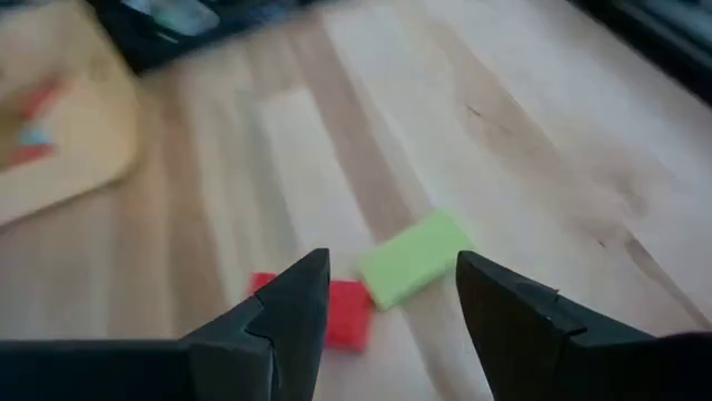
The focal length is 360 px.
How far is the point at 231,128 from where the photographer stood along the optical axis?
0.300 meters

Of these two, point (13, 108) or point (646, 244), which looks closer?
point (646, 244)

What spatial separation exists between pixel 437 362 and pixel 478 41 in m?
0.251

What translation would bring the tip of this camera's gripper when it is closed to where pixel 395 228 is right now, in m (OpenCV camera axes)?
(0.011, -0.002, 0.116)

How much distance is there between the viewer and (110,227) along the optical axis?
0.883 feet

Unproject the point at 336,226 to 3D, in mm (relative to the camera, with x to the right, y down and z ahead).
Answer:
(-15, 16, 234)

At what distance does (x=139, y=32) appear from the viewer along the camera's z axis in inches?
13.06

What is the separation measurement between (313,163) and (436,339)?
0.146m

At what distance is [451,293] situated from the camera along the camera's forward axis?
199 millimetres

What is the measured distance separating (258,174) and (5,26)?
0.252 metres

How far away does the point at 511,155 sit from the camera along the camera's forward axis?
23.6 centimetres

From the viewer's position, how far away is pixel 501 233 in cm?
21.1

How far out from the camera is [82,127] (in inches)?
9.83

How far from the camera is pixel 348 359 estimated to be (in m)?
0.192

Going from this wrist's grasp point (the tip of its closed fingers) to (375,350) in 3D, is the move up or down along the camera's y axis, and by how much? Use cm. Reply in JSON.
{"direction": "down", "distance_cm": 6.1}

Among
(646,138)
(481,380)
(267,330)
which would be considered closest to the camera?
(267,330)

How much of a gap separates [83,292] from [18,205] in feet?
0.305

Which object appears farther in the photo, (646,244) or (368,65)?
(368,65)

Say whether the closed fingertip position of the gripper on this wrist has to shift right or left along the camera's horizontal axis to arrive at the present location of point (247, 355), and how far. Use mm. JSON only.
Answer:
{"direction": "left", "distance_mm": 26}

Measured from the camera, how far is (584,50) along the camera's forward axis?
272 mm

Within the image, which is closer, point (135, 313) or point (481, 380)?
point (481, 380)

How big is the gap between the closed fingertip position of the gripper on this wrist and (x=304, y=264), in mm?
29

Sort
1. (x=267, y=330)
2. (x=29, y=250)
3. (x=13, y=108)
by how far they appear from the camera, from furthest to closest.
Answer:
(x=13, y=108)
(x=29, y=250)
(x=267, y=330)

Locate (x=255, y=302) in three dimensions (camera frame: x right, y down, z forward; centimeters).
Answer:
(-2.1, 2.0, 7.1)

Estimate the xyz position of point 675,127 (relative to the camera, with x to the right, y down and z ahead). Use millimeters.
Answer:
(199, -47, 224)

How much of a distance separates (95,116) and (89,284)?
11.8 centimetres

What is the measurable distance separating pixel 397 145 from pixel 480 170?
0.060m
